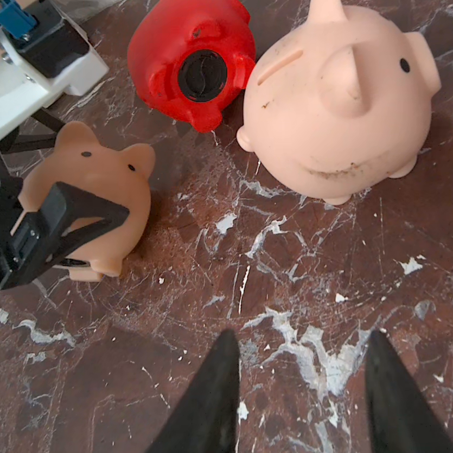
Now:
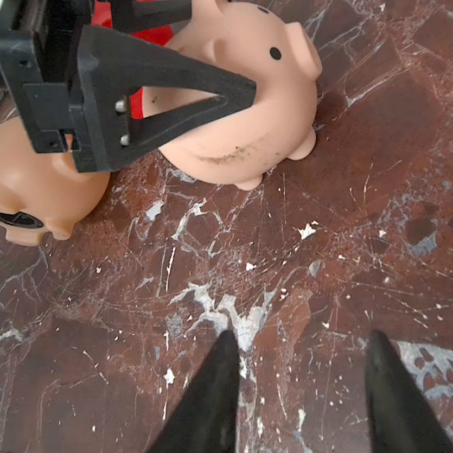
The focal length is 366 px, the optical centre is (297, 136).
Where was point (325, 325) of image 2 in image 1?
[438, 378]
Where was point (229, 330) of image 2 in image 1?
[315, 367]
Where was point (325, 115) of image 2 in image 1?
[432, 138]
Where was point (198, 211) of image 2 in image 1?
[277, 229]
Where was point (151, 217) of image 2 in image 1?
[221, 230]
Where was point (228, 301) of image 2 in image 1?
[313, 334]
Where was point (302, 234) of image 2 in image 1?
[405, 268]
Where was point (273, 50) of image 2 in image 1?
[402, 61]
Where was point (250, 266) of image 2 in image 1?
[340, 298]
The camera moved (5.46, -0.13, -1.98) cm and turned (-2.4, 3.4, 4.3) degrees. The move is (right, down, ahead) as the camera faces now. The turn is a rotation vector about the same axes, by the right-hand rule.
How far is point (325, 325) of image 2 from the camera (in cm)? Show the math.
Same point in image 1: (438, 378)
Lens distortion: small, but non-square pixels can throw off triangulation
Estimated depth ≈ 22.4 cm
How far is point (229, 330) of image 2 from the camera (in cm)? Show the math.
Same point in image 1: (315, 367)
Lens distortion: small, but non-square pixels can throw off triangulation
Estimated depth ≈ 25.4 cm
